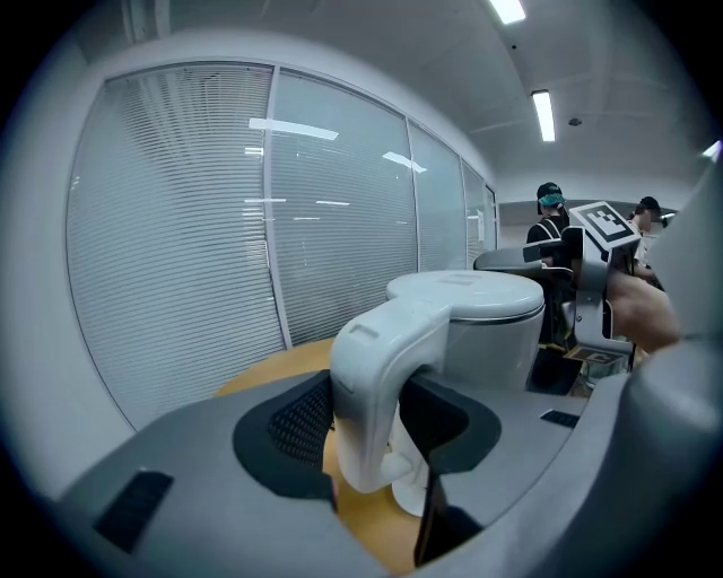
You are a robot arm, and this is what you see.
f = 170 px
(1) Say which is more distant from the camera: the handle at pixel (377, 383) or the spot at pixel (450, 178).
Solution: the spot at pixel (450, 178)
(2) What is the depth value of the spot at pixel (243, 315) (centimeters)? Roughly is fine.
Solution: 65 cm
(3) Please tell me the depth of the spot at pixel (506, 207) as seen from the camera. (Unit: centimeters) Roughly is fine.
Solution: 276 cm
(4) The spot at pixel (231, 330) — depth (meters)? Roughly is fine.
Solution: 0.62 m
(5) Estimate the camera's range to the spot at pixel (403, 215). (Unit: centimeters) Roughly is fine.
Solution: 113 cm
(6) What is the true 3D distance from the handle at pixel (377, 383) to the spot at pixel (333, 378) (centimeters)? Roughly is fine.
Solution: 3 cm
